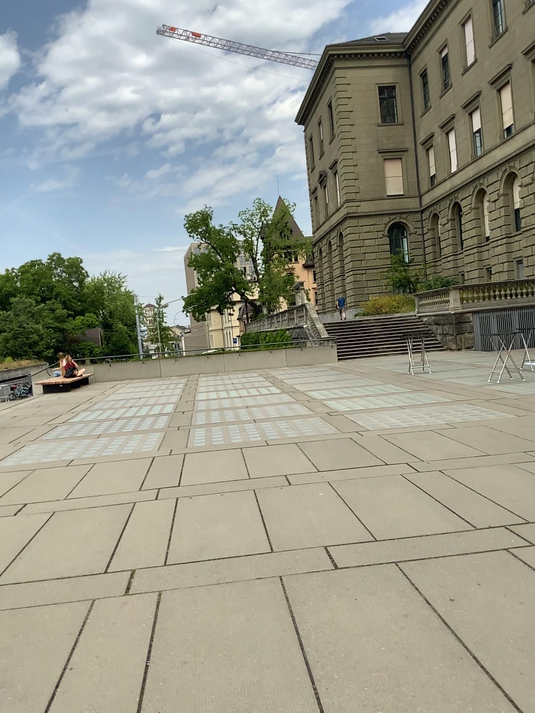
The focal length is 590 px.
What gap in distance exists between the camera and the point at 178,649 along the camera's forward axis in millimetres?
2932

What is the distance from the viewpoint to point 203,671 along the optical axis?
2.73m

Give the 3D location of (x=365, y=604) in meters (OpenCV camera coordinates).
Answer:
(0.53, 1.37, 3.24)

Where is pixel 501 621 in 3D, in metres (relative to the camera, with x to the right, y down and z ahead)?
(1.16, 1.33, 2.96)

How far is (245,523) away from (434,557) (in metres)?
1.58

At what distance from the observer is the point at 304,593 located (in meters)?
3.44

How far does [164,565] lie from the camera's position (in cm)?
400

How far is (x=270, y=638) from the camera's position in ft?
9.75

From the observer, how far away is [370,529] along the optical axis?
14.3 feet

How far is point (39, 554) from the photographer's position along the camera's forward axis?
437 centimetres

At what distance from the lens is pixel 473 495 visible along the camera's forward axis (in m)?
4.83

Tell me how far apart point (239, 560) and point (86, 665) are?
135 cm

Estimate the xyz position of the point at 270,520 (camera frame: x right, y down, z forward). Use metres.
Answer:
(0.01, 1.33, 4.76)

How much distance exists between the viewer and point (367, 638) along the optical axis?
9.52 ft
